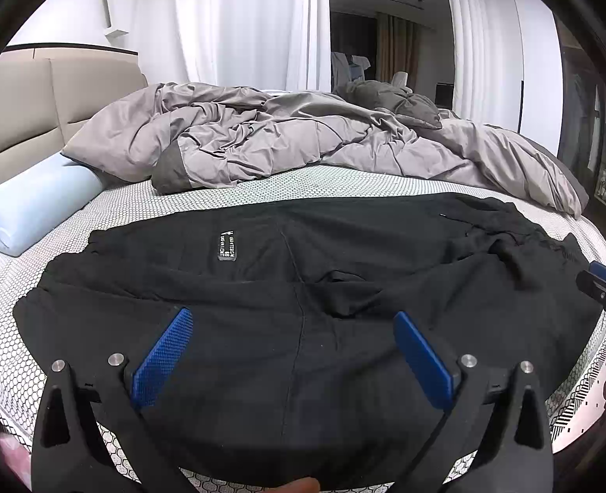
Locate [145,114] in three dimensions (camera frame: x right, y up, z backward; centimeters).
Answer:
(-58.1, 48.9, -66.1)

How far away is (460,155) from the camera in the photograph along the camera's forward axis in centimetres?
66.8

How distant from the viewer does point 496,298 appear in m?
0.258

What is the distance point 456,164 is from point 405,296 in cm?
63.0

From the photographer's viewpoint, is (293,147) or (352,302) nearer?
(352,302)

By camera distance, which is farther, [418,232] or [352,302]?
[418,232]

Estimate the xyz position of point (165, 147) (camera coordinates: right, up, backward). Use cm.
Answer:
(-44.8, 32.4, -65.6)

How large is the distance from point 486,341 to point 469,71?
312.3 centimetres

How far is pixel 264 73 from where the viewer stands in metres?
1.755

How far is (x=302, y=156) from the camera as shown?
0.710 m

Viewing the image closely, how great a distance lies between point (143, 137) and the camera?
0.624 meters

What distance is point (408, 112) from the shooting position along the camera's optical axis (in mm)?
732

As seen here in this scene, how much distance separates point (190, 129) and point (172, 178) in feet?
0.834

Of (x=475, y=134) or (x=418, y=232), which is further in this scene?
(x=475, y=134)

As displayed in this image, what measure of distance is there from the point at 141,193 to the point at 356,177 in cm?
63.3

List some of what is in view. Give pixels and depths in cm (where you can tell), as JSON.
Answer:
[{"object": "bed", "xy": [259, 188], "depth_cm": 60.7}, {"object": "beige headboard", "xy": [33, 109]}]

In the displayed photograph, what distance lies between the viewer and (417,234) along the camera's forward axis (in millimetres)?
395

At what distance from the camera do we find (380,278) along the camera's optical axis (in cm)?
30.7
